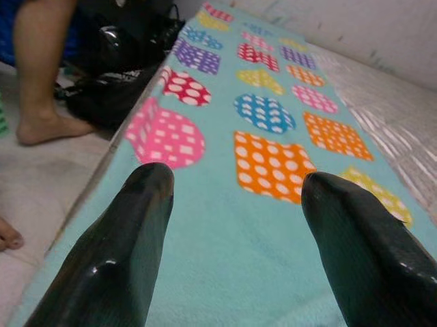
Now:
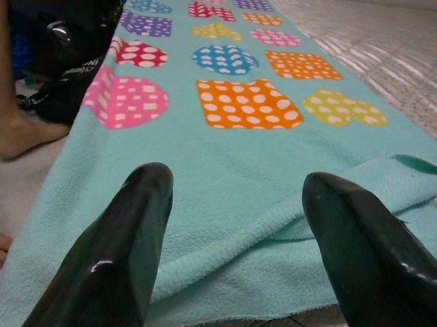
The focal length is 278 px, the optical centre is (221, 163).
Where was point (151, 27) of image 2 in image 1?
[200, 61]
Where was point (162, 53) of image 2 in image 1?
[207, 92]
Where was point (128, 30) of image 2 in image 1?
[178, 59]
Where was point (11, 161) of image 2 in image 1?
[29, 147]
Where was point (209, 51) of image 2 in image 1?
[251, 100]
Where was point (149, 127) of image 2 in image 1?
[182, 174]
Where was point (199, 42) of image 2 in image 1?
[243, 88]
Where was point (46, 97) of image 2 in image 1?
[80, 92]
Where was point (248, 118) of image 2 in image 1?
[277, 186]
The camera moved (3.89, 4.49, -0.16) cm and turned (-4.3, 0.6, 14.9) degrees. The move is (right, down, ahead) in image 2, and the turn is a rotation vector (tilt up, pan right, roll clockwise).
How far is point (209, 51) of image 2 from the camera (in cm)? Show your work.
In image 1: (251, 100)
Lens distortion: small
Corrected for the turn = (251, 100) rotated by (4.3, -0.6, -14.9) degrees = (228, 73)
Disparity in y = 73 − 51 = 22 px
Pixels from centre = 73 − 163 = -90 px
Depth = (focal length × move down − pixels from centre × move ahead) ÷ disparity = (278 × 4.49 − (-90) × (-0.16)) ÷ 22 = (1248.22 − 14.4) ÷ 22 = 1233.82 ÷ 22 = 56.1 cm
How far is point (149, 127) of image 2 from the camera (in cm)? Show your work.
In image 1: (182, 174)
Lens distortion: small
Corrected for the turn = (182, 174) rotated by (4.3, -0.6, -14.9) degrees = (181, 163)
Disparity in y = 163 − 127 = 36 px
Pixels from centre = 163 − 163 = 0 px
Depth = (focal length × move down − pixels from centre × move ahead) ÷ disparity = (278 × 4.49 − 0 × (-0.16)) ÷ 36 = (1248.22 − 0) ÷ 36 = 1248.22 ÷ 36 = 34.7 cm
